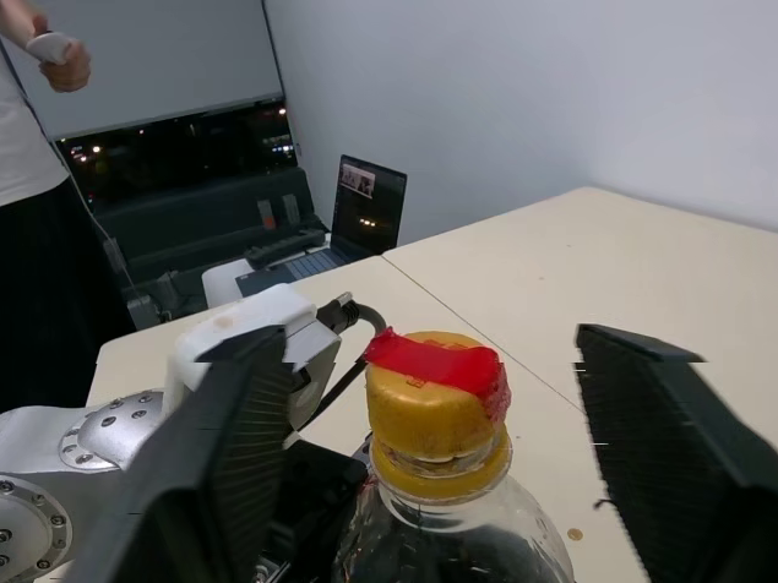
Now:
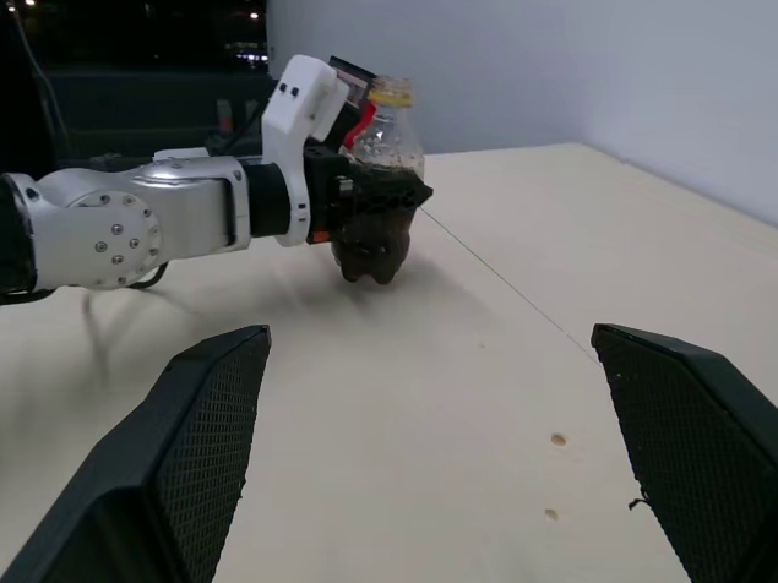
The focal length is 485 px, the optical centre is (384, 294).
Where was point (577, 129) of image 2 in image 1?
[582, 174]
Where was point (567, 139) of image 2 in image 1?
[576, 185]
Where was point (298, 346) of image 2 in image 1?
hidden
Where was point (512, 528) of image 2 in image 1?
out of view
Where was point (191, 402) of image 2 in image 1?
on the gripper
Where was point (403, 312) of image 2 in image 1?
hidden
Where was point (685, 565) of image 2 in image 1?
on the gripper
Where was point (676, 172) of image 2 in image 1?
[687, 200]
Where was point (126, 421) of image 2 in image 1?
on the gripper
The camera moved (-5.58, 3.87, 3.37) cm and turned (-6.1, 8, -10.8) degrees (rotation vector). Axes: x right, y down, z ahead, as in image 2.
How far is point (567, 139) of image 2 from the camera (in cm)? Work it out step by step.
Same point in image 1: (576, 185)
Lens distortion: small
Without the rotation = (576, 185) rotated by (6.1, -8, 10.8) degrees = (527, 167)
Shift in x = 527 - 567 = -40 px
Pixels from centre = 527 - 384 = 143 px
Depth = (focal length * move right - pixels from centre * move ahead) / shift = (485 * (-5.58) - 143 * 3.37) / (-40) = (-2706.3 - 481.91) / (-40) = -3188.21 / (-40) = 79.7 cm
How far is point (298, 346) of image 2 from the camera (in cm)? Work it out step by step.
Same point in image 1: hidden, so can't triangulate
Depth by eye ~ 33.0 cm
